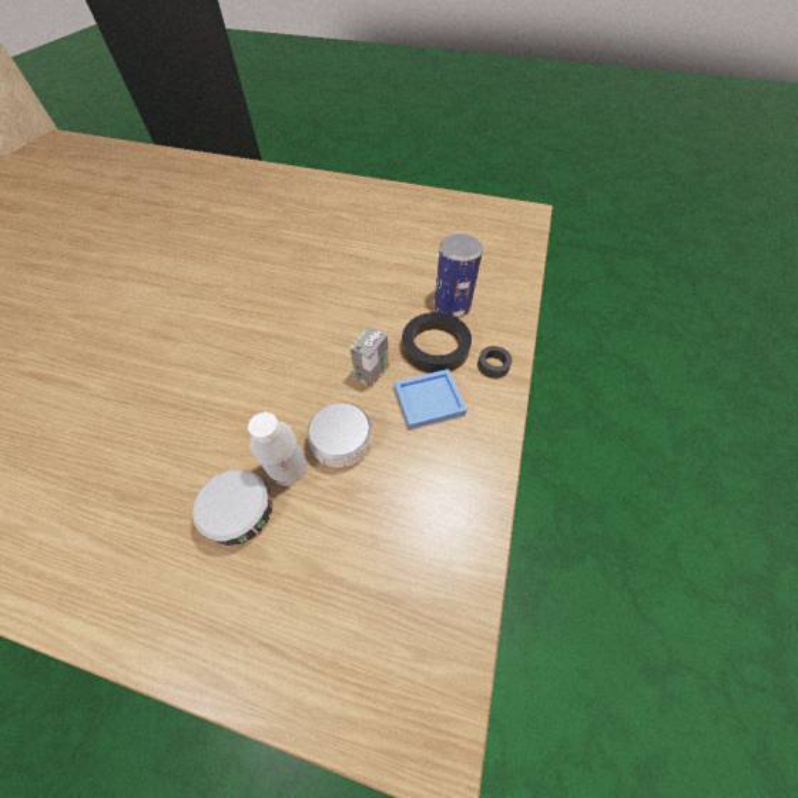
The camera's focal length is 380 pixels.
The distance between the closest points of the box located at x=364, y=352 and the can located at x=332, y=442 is 55mm.
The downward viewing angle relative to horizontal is 56°.
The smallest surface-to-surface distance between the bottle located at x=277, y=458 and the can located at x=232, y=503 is 10mm.
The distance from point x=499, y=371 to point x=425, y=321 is 146mm.
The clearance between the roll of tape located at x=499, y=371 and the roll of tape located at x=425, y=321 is 17mm.
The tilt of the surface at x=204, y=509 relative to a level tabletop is 0°.
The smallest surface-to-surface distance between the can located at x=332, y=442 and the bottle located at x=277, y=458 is 12mm.
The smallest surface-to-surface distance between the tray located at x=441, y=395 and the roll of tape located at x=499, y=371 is 51mm.
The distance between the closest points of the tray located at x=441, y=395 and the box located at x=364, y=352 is 29mm.
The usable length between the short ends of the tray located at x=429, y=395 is 73mm.
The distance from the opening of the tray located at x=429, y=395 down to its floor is 8mm.
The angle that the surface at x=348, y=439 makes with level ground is 0°.
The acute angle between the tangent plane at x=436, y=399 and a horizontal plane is 0°.
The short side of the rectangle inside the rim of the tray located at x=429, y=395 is 63mm.
